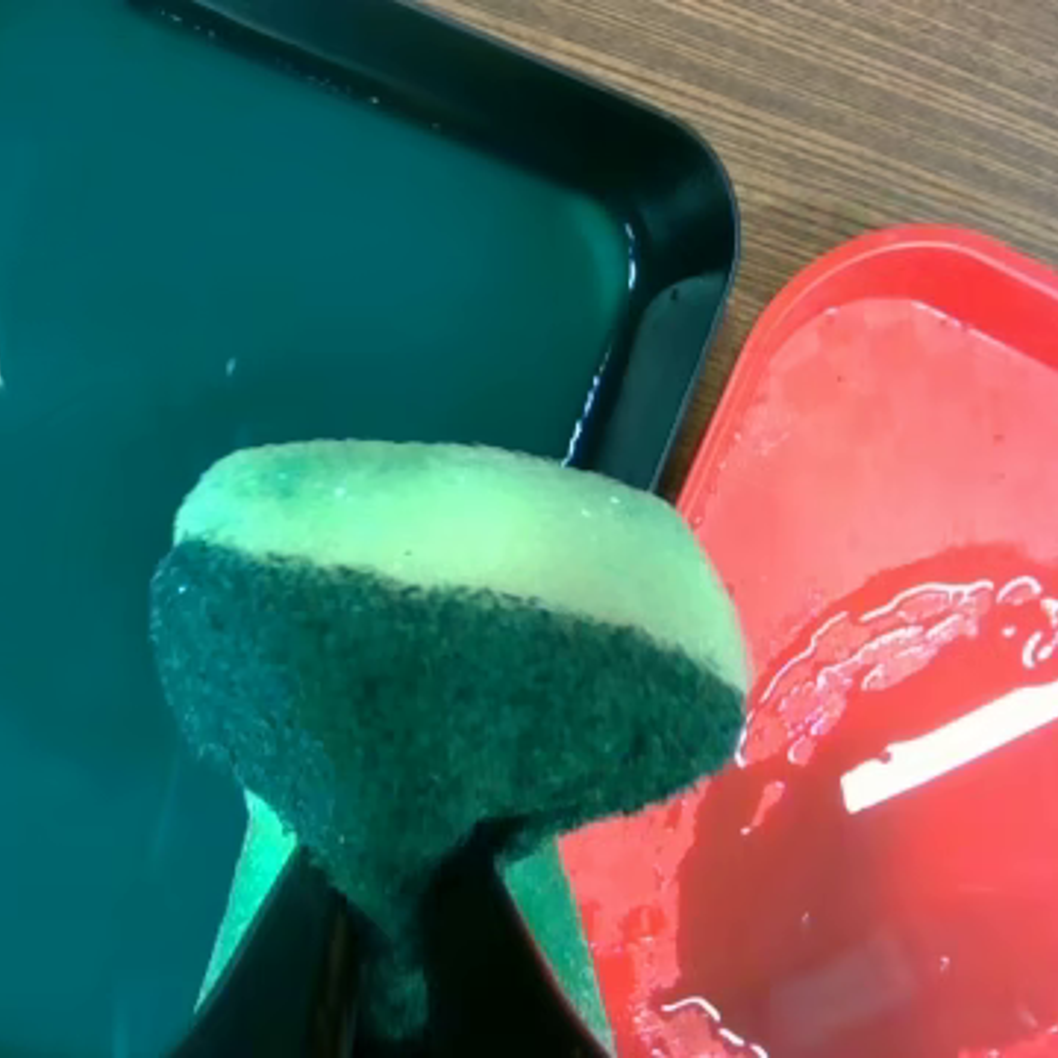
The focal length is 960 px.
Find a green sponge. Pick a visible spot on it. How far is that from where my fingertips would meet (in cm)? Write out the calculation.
Where the fingertips would meet: pixel (386, 868), depth ≈ 9.5 cm
Green sponge: pixel (448, 633), depth ≈ 7.2 cm
Forward = object depth − fingertip depth = 7.2 − 9.5 = -2.3 cm
Right of the fingertips ≈ 0.5 cm
Down from the fingertips ≈ -2.6 cm
Total distance = √(forward² + right² + down²) = √((-2.3)² + 0.5² + (-2.6)²) = 3.5 cm
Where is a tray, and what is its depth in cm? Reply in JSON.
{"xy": [77, 245], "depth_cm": 20.6}
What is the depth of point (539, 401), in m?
0.224
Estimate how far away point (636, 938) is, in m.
0.247
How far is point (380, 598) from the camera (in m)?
0.072
